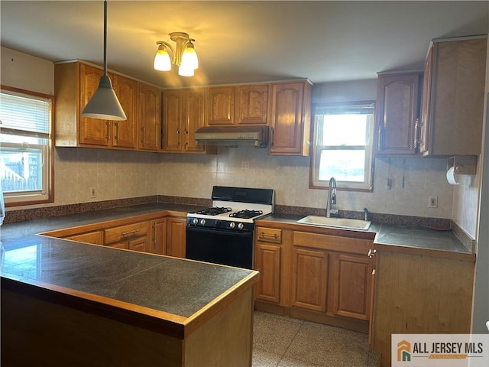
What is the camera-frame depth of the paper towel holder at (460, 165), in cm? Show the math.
Edges: (447, 165), (477, 165)
Real span across the view ≈ 20.0 cm
Span in pixels = 477 − 447 = 30 px
Focal length ≈ 340 px
Depth = focal length × real span / span in pixels = 340 × 20.0 / 30 = 226.7 cm
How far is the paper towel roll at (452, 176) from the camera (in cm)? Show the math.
Edges: (451, 166), (455, 185)
Real span across the view ≈ 13.4 cm
Span in pixels = √((455 − 451)² + (185 − 166)²) = 19 px
Depth = focal length × real span / span in pixels = 340 × 13.4 / 19 = 239.8 cm
